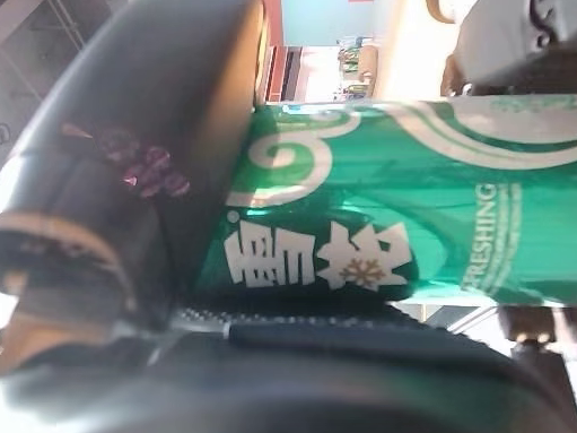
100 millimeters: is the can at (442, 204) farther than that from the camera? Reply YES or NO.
NO.

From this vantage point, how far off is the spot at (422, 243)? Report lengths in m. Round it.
Approximately 0.08 meters.

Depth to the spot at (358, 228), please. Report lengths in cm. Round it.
Approximately 8 centimeters.

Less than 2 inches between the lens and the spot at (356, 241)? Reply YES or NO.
NO.

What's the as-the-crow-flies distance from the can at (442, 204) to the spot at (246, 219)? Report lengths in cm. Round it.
Approximately 4 centimeters.

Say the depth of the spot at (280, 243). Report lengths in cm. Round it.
Approximately 7 centimeters.

